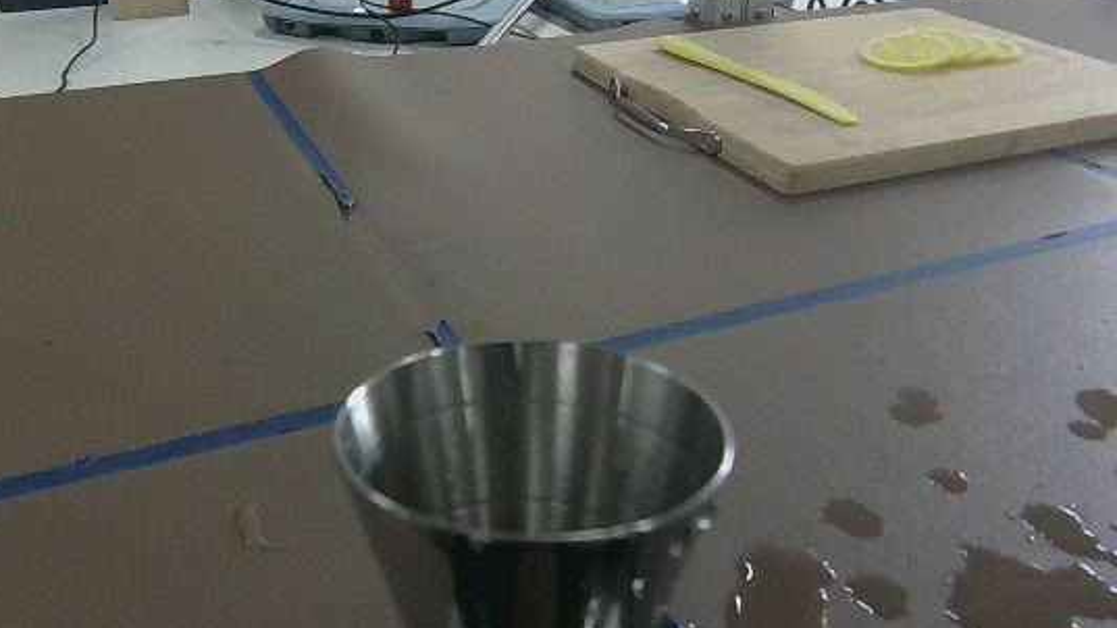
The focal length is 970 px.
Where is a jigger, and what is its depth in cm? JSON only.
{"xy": [531, 481], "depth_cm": 18.1}
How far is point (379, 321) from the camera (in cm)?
38.7
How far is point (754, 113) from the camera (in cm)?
56.0
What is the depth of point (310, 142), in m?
0.56
